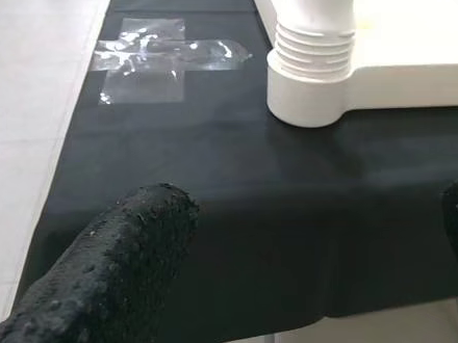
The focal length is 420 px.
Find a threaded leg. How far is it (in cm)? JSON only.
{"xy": [323, 17], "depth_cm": 24.0}
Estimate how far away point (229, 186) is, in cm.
23.9
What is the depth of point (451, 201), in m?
0.099
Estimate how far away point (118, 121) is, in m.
0.279
